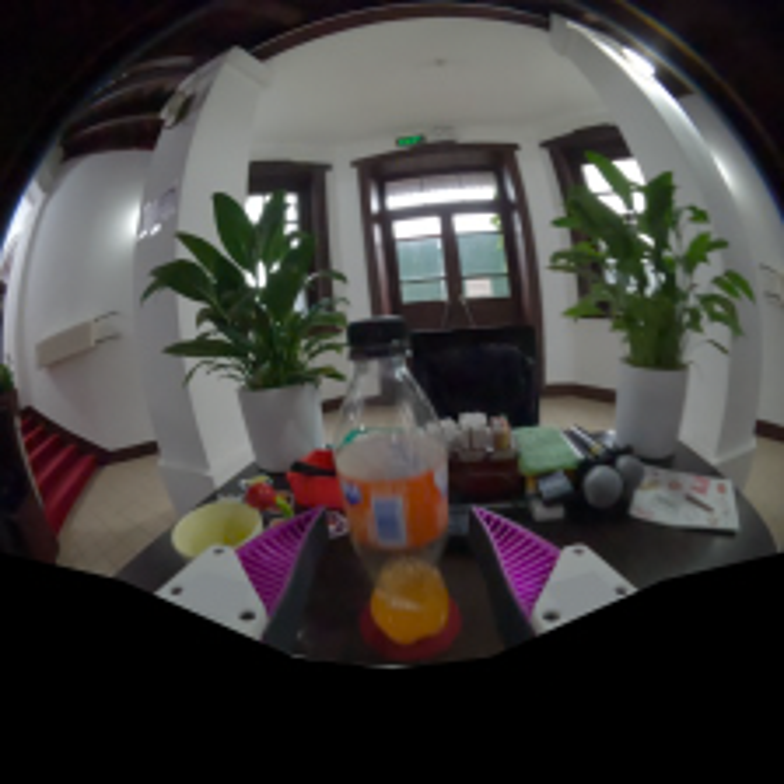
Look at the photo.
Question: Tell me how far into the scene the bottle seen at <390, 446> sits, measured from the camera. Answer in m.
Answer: Around 0.14 meters.

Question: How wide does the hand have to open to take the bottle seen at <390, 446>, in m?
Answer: My estimate is 0.05 meters.

